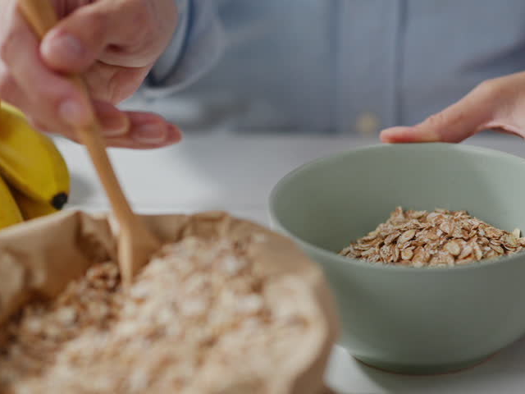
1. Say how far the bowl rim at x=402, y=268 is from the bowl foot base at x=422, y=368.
7.4 centimeters
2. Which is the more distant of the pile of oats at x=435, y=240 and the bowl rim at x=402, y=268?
the pile of oats
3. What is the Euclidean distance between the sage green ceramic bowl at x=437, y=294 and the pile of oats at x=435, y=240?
9.5 centimeters
